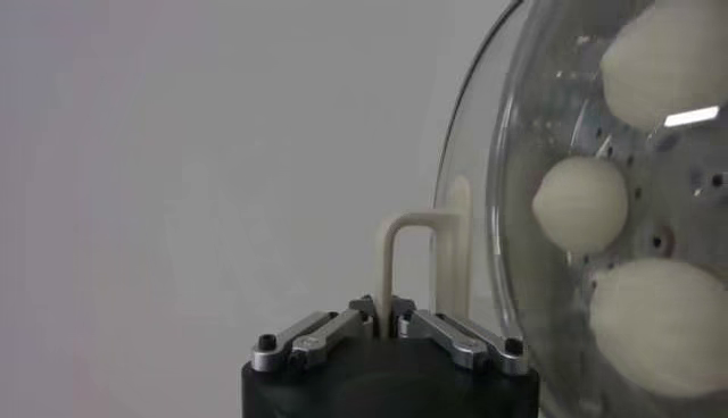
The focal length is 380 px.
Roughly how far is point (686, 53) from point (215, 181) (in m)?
0.528

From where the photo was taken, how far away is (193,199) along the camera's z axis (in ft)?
1.808

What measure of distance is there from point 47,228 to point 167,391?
11.78 inches

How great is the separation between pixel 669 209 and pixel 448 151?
0.319 m

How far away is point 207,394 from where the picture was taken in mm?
564

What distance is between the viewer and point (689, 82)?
197 millimetres

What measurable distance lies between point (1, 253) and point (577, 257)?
2.440 ft

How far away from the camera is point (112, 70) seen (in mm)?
525

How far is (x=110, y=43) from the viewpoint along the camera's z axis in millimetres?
521

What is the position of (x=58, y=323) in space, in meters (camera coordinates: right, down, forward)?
(-0.462, 0.169, 0.557)

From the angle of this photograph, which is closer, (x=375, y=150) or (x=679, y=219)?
(x=679, y=219)

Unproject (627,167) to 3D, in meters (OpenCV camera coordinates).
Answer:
(0.190, -0.031, 0.269)

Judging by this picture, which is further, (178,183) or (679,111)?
(178,183)

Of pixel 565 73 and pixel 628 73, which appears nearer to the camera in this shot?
pixel 628 73

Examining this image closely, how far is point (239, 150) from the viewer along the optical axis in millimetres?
545

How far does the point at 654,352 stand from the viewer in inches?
7.19

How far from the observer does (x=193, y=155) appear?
1.788ft
